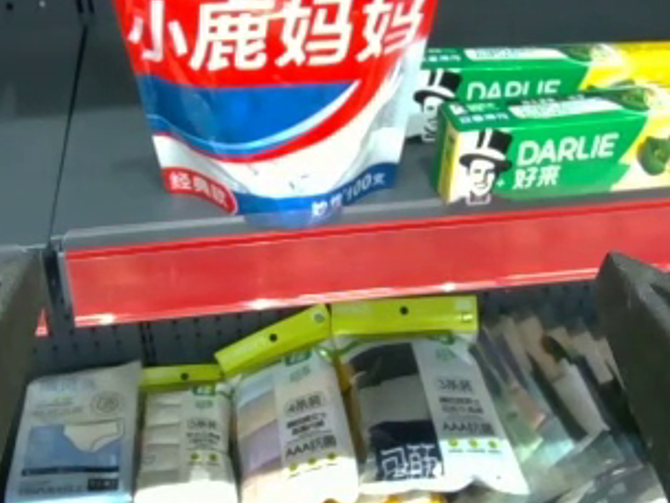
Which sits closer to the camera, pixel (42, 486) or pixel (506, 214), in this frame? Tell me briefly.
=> Pixel (506, 214) is in front.
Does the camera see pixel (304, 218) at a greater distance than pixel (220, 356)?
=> no
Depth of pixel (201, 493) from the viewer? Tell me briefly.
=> Close to 0.761m.
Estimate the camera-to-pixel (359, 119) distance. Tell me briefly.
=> It's roughly 0.361m from the lens.
